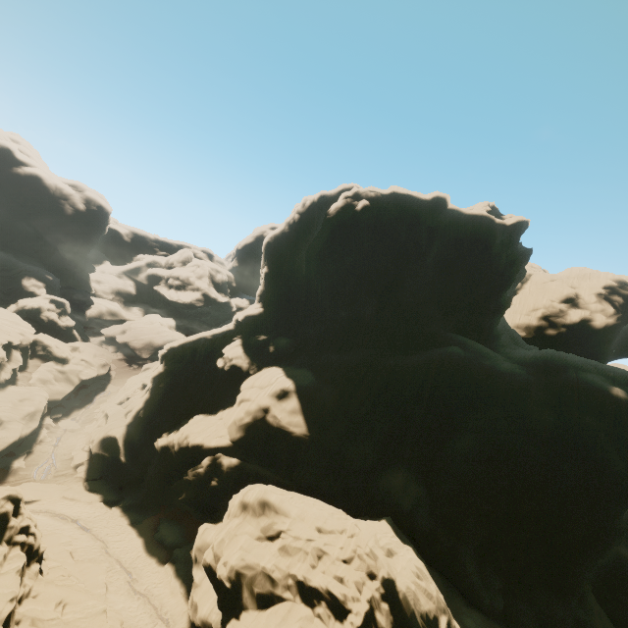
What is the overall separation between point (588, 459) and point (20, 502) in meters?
37.0

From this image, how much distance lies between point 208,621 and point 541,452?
27.6 m

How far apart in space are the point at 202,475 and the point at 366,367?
20.1 m

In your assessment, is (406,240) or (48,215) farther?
(48,215)

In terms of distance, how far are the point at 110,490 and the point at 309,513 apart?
1093 inches

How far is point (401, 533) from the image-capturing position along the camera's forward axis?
24.2 meters

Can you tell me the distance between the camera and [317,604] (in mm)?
17375

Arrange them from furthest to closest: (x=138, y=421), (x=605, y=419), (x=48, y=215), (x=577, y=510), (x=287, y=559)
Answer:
(x=48, y=215)
(x=138, y=421)
(x=605, y=419)
(x=577, y=510)
(x=287, y=559)

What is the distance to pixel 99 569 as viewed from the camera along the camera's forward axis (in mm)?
24766

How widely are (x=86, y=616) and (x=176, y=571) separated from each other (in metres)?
14.4

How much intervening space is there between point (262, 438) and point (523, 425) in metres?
23.6

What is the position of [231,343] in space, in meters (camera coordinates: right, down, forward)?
(-10.50, 3.79, 39.78)

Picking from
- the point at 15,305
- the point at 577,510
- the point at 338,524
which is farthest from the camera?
the point at 15,305

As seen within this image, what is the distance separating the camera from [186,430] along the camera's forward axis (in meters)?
32.0

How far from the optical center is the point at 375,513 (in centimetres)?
2747

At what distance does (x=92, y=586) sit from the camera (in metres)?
23.3

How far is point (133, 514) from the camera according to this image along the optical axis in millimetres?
33188

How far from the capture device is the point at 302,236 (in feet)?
137

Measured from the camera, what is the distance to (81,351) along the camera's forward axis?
54.6 metres

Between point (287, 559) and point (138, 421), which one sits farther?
point (138, 421)

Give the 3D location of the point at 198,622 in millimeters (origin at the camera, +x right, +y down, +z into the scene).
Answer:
(-7877, 21084, 21453)

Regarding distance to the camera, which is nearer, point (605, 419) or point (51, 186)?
point (605, 419)

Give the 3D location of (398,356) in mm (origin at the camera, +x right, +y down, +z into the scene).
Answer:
(10061, 5059, 37219)
